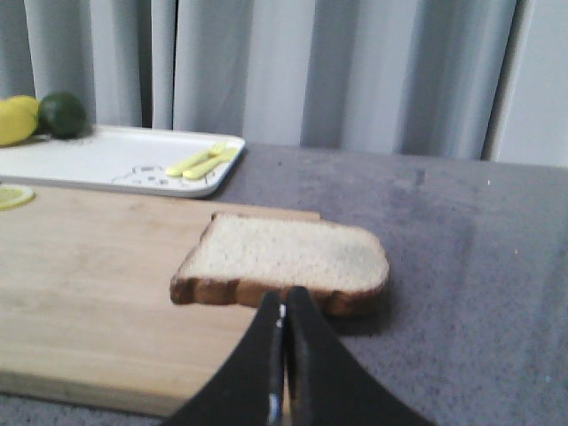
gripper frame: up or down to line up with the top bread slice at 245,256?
down

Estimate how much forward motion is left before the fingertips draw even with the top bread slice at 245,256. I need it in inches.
6.7

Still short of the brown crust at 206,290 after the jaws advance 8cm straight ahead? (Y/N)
Y

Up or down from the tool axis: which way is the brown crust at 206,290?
down

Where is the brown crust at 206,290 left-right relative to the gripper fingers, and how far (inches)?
left: 2.0

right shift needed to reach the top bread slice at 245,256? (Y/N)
N

